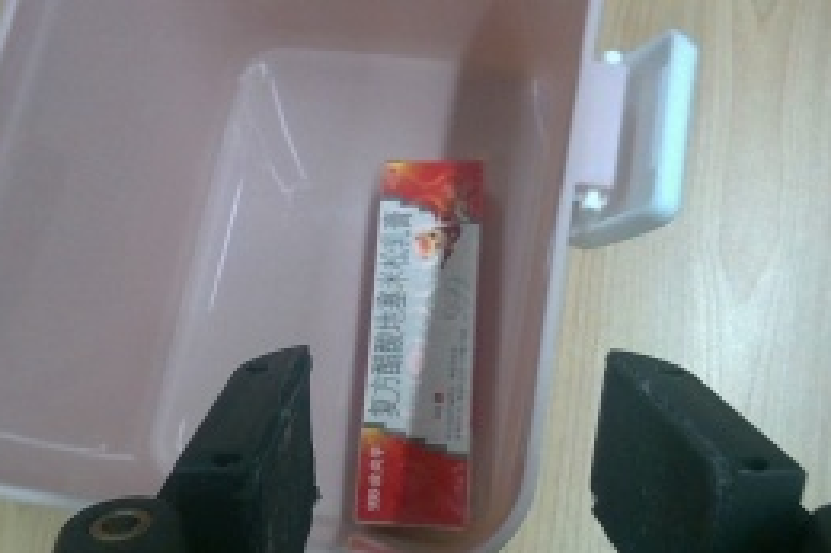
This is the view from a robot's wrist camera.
- To centre the box at column 155, row 234 in the shot, which way should the camera pan, left or right?
a: left
b: right
- a: left
- Rotate the picture 90 degrees clockwise: which edge, top or bottom, is the box at column 155, row 234 now closer to?
a: top
b: bottom
- a: top
